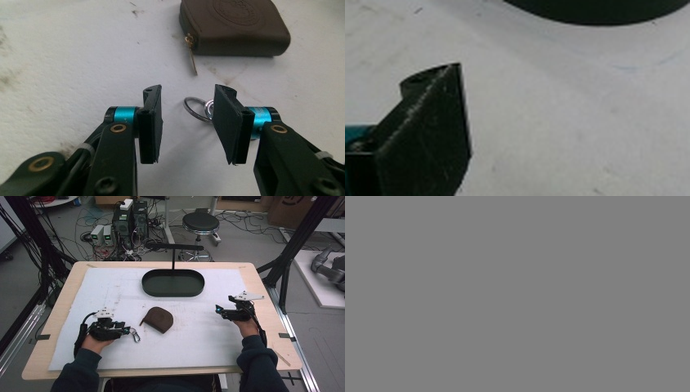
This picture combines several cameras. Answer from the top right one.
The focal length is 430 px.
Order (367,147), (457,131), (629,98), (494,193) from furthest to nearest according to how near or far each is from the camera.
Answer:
(629,98)
(494,193)
(457,131)
(367,147)

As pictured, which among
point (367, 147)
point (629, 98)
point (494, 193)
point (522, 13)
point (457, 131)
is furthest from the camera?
point (522, 13)

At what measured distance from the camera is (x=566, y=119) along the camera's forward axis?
0.19m

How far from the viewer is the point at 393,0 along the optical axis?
26.2 cm

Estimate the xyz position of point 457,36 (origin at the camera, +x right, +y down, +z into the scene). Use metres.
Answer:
(-0.030, -0.032, 0.235)

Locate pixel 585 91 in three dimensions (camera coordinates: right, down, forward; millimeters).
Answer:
(33, -3, 200)

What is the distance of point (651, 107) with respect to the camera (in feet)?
0.62

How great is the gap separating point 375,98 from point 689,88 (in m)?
0.15

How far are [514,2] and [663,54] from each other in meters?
0.09

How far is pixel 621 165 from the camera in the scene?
171mm

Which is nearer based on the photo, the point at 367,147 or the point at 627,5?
the point at 367,147

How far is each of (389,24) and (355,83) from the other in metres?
0.04

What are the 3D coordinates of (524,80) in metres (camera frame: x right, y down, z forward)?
(0.004, -0.008, 0.209)

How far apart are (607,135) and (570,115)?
0.02 m

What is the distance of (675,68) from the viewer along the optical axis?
8.10 inches

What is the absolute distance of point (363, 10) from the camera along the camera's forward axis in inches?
10.10

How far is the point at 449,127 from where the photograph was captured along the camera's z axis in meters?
0.10

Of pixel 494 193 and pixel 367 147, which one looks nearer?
pixel 367 147

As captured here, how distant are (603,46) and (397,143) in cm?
15.8

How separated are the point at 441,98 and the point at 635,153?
101mm

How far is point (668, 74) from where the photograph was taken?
0.20 meters

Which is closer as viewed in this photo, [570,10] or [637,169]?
[637,169]

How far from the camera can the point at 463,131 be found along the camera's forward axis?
0.11 m
